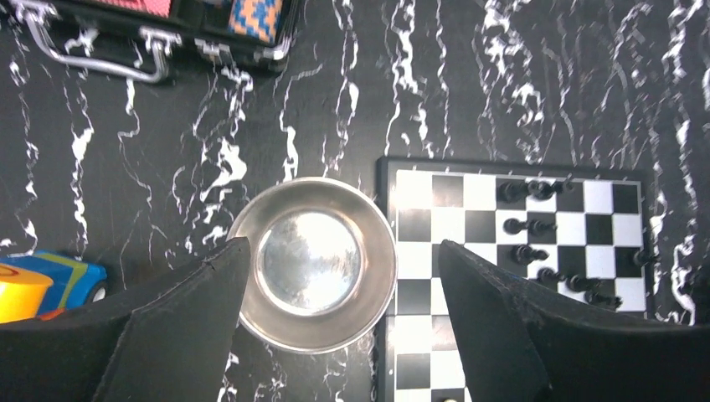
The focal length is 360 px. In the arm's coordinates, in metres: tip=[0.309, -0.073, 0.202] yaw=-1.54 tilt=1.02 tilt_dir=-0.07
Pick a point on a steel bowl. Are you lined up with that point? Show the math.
Steel bowl: at (314, 226)
Going straight down, the gripper lands at: (312, 251)
Offset right in the image ≈ 0.002 m
Offset up in the image ≈ 0.023 m
Image right, in the arm's axes = (cos(yaw), sin(yaw)) = (cos(-1.54), sin(-1.54)) = (0.031, -1.000)
Image up, in the arm's axes = (-sin(yaw), cos(yaw)) = (1.000, 0.031)
Move = offset right × image right + offset up × image up = 0.002 × (0.031, -1.000) + 0.023 × (1.000, 0.031) = (0.023, -0.001) m
Goal = tip + move = (0.309, -0.073) + (0.023, -0.001) = (0.332, -0.074) m
Length of the move = √(0.023² + (-0.001)²) = 0.023 m
Lined up (within 0.02 m)? 0.023 ≥ 0.02, so no
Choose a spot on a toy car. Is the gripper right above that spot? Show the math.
Toy car: at (77, 289)
Going straight down, the gripper lands at: (312, 251)
Offset right in the image ≈ -0.178 m
Offset up in the image ≈ -0.031 m
Image right, in the arm's axes = (cos(yaw), sin(yaw)) = (cos(-1.54), sin(-1.54)) = (0.031, -1.000)
Image up, in the arm's axes = (-sin(yaw), cos(yaw)) = (1.000, 0.031)
Move = offset right × image right + offset up × image up = -0.178 × (0.031, -1.000) + (-0.031) × (1.000, 0.031) = (-0.037, 0.177) m
Goal = tip + move = (0.309, -0.073) + (-0.037, 0.177) = (0.272, 0.104) m
Length of the move = √((-0.037)² + 0.177²) = 0.181 m
Lined up (within 0.02 m)? 0.181 ≥ 0.02, so no
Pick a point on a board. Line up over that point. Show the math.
Board: at (442, 204)
Going straight down, the gripper lands at: (312, 251)
Offset right in the image ≈ 0.116 m
Offset up in the image ≈ 0.043 m
Image right, in the arm's axes = (cos(yaw), sin(yaw)) = (cos(-1.54), sin(-1.54)) = (0.031, -1.000)
Image up, in the arm's axes = (-sin(yaw), cos(yaw)) = (1.000, 0.031)
Move = offset right × image right + offset up × image up = 0.116 × (0.031, -1.000) + 0.043 × (1.000, 0.031) = (0.047, -0.115) m
Goal = tip + move = (0.309, -0.073) + (0.047, -0.115) = (0.356, -0.188) m
Length of the move = √(0.047² + (-0.115)²) = 0.124 m
Lined up already (within 0.02 m)? 0.124 ≥ 0.02, so no
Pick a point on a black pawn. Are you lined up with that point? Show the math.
Black pawn: at (580, 284)
Going straight down, the gripper lands at: (312, 251)
Offset right in the image ≈ 0.251 m
Offset up in the image ≈ -0.028 m
Image right, in the arm's axes = (cos(yaw), sin(yaw)) = (cos(-1.54), sin(-1.54)) = (0.031, -1.000)
Image up, in the arm's axes = (-sin(yaw), cos(yaw)) = (1.000, 0.031)
Move = offset right × image right + offset up × image up = 0.251 × (0.031, -1.000) + (-0.028) × (1.000, 0.031) = (-0.020, -0.252) m
Goal = tip + move = (0.309, -0.073) + (-0.020, -0.252) = (0.289, -0.325) m
Length of the move = √((-0.020)² + (-0.252)²) = 0.253 m
Lined up (within 0.02 m)? 0.253 ≥ 0.02, so no
